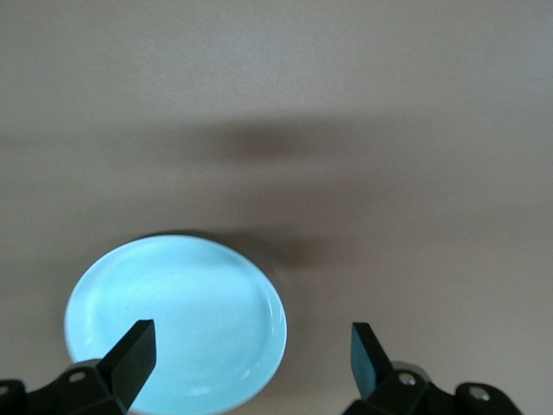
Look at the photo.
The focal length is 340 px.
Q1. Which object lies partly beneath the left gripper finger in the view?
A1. A round plate

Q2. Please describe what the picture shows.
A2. The picture shows a pale blue round plate on a plain greyish-beige surface, with two black gripper fingers visible at the lower edge.

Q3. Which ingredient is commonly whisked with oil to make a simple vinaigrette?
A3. Vinegar

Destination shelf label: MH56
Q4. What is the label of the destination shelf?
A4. MH56

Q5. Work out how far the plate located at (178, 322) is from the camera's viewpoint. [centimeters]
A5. 30.6

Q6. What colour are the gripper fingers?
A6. The gripper fingers are black.

